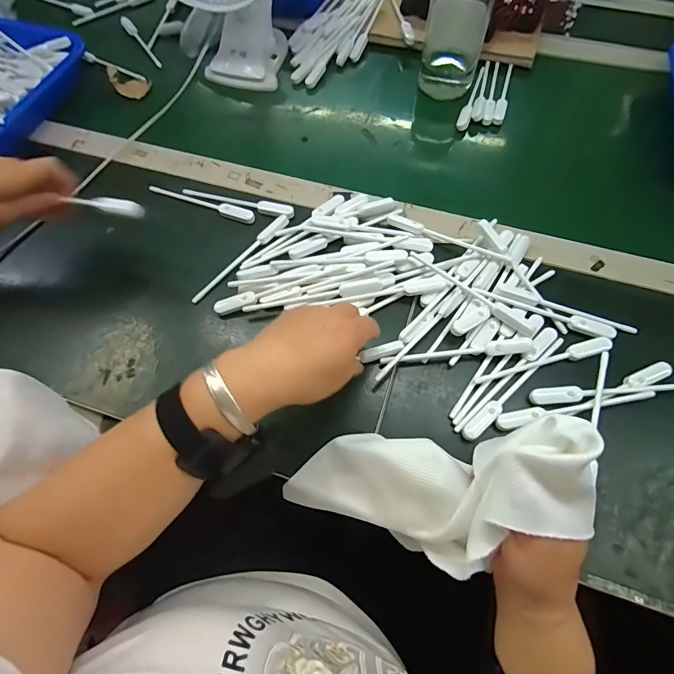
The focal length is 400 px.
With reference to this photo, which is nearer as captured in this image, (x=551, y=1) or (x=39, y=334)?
(x=39, y=334)

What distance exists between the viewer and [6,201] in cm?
36.3

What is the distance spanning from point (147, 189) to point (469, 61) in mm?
456

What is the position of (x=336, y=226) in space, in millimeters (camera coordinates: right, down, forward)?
(0, -122, 447)

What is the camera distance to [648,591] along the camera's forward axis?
31.3 centimetres

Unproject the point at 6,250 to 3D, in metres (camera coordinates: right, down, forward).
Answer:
(-0.383, -0.100, 0.468)

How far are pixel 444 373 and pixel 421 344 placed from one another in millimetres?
36

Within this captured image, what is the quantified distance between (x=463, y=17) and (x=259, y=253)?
398mm

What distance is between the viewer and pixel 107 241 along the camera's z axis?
0.471 metres

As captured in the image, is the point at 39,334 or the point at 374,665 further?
the point at 39,334

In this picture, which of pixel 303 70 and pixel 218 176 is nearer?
pixel 218 176

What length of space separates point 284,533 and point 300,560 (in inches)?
2.15

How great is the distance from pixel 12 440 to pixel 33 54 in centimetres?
56.4

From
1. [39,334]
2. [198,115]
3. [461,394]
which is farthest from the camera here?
[198,115]

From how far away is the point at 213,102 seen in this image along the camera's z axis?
2.119 ft

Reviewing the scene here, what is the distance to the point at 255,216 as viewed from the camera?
1.578ft

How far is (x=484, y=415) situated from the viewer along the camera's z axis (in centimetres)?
36.6

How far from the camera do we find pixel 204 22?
1.969 feet

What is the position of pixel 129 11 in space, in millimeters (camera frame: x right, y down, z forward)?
(-353, -553, 687)

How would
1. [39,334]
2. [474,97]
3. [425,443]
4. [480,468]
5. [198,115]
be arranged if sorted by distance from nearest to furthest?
[480,468] < [425,443] < [39,334] < [474,97] < [198,115]

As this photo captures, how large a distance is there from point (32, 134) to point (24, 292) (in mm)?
255

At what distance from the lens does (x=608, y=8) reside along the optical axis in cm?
65.8

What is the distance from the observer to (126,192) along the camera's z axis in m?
0.494
